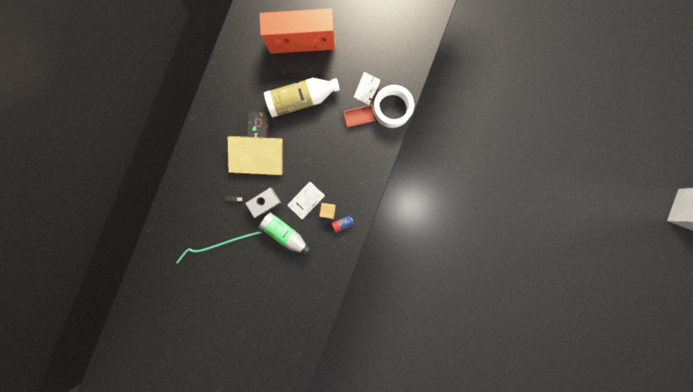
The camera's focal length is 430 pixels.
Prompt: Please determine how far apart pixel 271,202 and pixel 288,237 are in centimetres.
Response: 10

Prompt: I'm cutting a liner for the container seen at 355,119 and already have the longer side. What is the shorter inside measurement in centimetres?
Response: 4

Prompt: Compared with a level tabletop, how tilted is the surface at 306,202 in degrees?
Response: 0

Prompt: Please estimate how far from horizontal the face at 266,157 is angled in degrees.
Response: 18

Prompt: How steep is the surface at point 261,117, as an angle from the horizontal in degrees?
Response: 0

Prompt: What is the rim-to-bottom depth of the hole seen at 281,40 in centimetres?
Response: 1

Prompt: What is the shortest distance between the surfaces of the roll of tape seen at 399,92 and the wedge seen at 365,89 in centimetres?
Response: 1

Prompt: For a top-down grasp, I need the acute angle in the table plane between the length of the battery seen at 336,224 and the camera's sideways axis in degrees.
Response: 24

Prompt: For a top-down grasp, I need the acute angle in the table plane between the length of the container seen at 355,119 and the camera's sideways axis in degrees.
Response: 13

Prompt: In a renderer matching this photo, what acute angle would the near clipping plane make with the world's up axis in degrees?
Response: 88

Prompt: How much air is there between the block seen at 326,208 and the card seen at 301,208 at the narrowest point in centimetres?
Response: 1

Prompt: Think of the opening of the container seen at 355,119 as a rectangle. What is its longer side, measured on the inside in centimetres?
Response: 7

